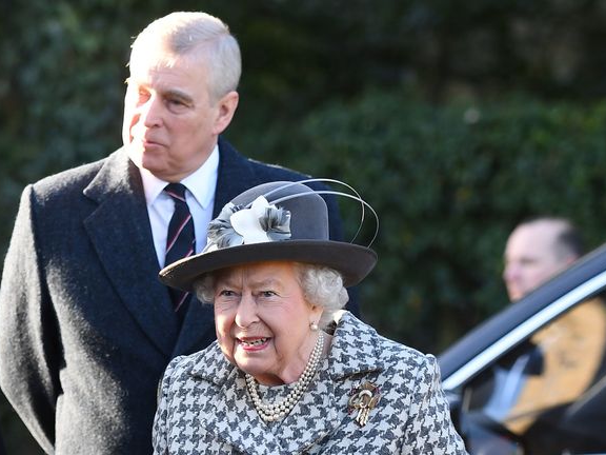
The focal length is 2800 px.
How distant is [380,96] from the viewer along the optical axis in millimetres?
15515

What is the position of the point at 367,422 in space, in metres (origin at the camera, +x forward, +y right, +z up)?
(5.97, 0.14, -0.42)

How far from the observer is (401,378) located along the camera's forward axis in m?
5.99

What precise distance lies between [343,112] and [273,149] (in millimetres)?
869

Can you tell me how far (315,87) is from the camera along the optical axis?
56.7ft

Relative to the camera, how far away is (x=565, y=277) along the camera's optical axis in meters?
7.82

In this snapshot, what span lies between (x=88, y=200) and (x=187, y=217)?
0.96ft

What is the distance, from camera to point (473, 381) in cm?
785

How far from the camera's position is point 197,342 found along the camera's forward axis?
6876 millimetres

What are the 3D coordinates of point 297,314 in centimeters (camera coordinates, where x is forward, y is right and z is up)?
(604, -1, -19)

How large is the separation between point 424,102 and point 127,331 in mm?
9805

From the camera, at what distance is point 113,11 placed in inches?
628

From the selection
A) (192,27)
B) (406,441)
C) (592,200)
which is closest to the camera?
(406,441)

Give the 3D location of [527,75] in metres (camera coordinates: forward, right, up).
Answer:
(17.24, 1.38, 0.94)

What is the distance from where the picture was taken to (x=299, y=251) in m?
5.98

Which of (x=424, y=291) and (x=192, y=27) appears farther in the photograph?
(x=424, y=291)

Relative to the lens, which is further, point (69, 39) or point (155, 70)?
point (69, 39)

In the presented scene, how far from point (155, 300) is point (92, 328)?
187 mm

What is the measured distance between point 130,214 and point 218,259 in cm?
118

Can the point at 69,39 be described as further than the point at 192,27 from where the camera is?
Yes

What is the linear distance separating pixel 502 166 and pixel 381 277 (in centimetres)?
113

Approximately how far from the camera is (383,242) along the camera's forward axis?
15070mm

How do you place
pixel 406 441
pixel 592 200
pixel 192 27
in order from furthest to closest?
pixel 592 200, pixel 192 27, pixel 406 441
